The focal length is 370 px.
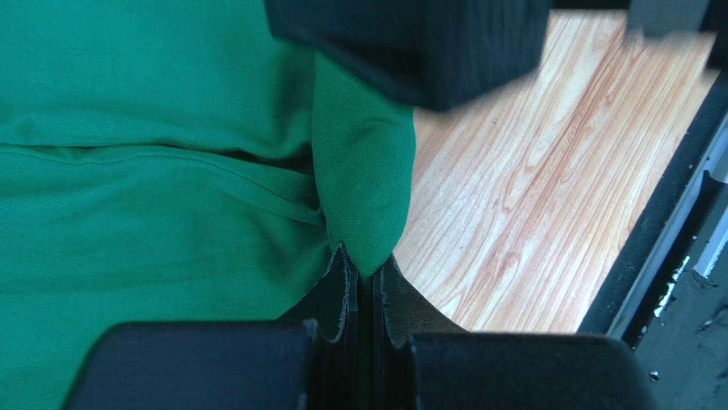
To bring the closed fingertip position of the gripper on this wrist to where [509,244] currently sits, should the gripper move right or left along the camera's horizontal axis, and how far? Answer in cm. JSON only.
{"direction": "right", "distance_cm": 7.3}

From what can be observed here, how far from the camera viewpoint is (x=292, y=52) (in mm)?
160

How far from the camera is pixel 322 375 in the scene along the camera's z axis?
41 millimetres

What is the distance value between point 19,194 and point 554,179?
240 mm

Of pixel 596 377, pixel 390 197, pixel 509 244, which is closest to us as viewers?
pixel 596 377

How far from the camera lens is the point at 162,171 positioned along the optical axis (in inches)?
5.90

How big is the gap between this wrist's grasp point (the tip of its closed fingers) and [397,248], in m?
0.033

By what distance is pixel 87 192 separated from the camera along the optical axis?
144 millimetres

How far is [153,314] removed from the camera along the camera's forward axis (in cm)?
15.1

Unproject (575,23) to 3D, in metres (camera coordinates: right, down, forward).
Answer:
(0.109, -0.098, 0.193)

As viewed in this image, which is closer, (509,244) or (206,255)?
(206,255)

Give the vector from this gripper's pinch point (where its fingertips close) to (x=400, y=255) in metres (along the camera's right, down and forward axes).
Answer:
(0.016, 0.004, 0.030)

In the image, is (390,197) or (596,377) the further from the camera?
(390,197)

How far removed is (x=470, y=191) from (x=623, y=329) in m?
0.126

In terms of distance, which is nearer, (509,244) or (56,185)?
(56,185)

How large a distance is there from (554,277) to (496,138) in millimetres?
81

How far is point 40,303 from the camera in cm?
14.4

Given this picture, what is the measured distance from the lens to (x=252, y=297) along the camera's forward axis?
157 mm

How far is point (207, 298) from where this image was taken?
6.10 inches

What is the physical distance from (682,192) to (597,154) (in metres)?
0.066

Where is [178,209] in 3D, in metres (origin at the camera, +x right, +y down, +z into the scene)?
(-0.079, 0.000, 0.153)

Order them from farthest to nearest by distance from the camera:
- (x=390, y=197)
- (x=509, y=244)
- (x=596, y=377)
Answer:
(x=509, y=244) > (x=390, y=197) > (x=596, y=377)

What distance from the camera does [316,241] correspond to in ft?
0.528

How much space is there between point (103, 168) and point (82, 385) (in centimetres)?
14.5

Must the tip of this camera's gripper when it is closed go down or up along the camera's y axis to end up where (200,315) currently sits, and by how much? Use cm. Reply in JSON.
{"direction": "down", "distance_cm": 2.6}

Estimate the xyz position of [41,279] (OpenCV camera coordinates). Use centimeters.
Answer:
(-12.9, 2.8, 14.4)

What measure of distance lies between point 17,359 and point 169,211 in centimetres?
8.0
